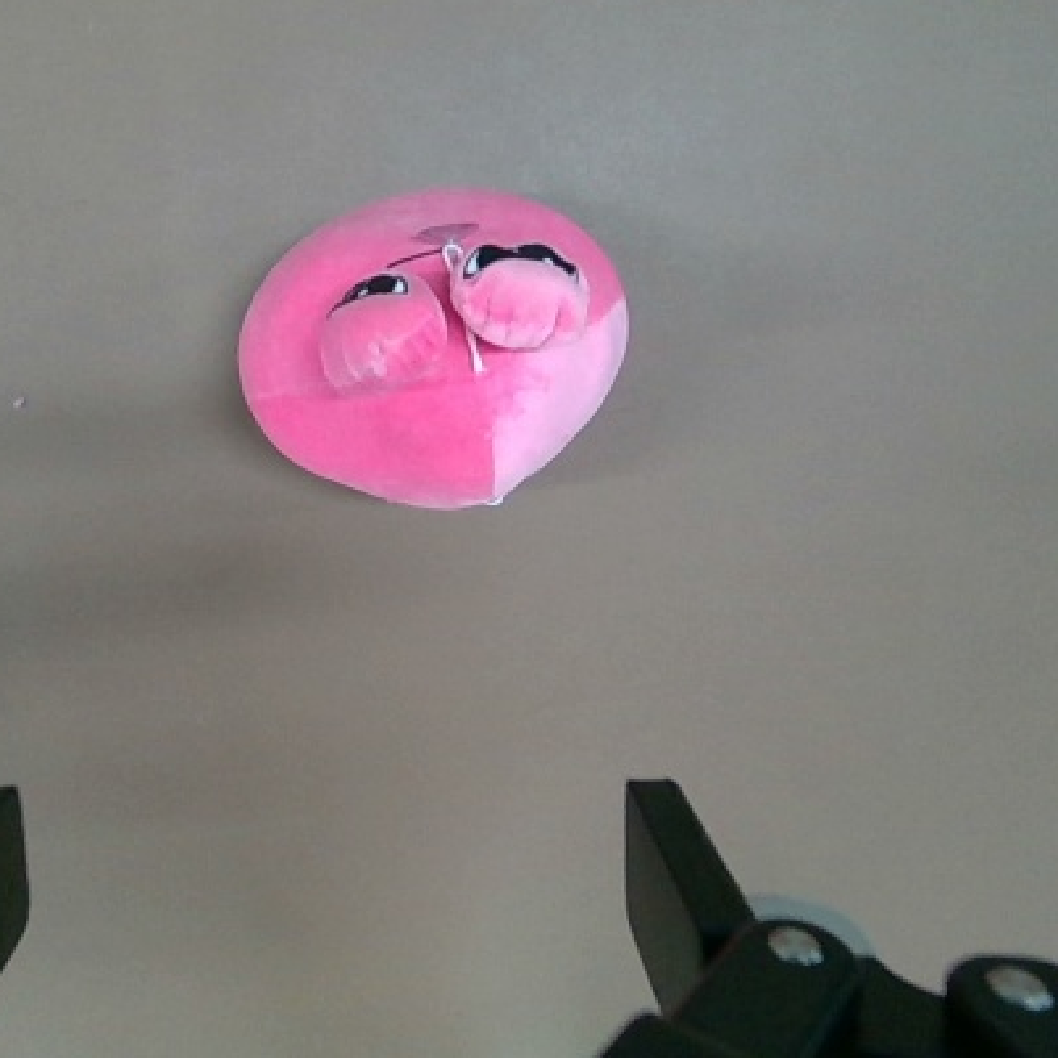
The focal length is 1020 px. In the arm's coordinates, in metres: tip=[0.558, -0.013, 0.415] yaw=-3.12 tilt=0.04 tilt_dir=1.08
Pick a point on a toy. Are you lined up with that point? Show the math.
Toy: at (435, 353)
Where the gripper would land: (374, 463)
Error right in the picture ≈ 0.026 m
Error up in the picture ≈ 0.053 m
Picture right, in the arm's axes = (cos(yaw), sin(yaw)) = (cos(-3.12), sin(-3.12)) = (-1.000, -0.022)
Picture up, in the arm's axes = (-sin(yaw), cos(yaw)) = (0.022, -1.000)
Move = error right × picture right + error up × picture up = 0.026 × (-1.000, -0.022) + 0.053 × (0.022, -1.000) = (-0.025, -0.054) m
New position = tip + move = (0.558, -0.013) + (-0.025, -0.054) = (0.533, -0.067) m
Distance to move = √((-0.025)² + (-0.054)²) = 0.060 m
Lined up (within 0.02 m)? 0.060 ≥ 0.02, so no
